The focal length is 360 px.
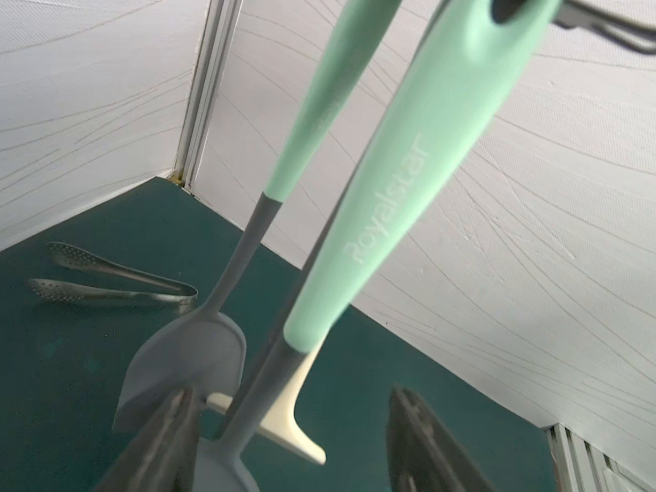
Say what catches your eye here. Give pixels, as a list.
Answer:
- spatula [397,208]

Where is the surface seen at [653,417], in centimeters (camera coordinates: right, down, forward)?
(42.9, 20.9, 55.1)

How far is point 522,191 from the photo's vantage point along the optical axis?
1.555 ft

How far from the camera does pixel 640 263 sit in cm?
46.8

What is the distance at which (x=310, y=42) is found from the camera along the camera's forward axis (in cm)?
47.6

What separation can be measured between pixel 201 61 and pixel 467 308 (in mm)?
526

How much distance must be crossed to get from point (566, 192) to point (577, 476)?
1.203 feet

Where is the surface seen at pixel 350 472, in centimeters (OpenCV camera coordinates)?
(2.0, 22.0, 40.9)

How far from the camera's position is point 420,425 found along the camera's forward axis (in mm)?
85

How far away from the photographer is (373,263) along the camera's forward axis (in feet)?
0.338

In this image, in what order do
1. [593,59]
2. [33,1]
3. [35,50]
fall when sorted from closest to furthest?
[33,1] < [35,50] < [593,59]

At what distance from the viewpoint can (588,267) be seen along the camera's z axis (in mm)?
489

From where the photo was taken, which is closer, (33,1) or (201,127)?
(33,1)

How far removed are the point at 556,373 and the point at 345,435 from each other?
334 mm

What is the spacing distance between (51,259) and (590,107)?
2.075 feet

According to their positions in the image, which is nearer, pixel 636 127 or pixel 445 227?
pixel 636 127

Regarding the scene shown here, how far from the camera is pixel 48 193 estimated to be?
0.407 m

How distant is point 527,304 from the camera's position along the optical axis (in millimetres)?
536
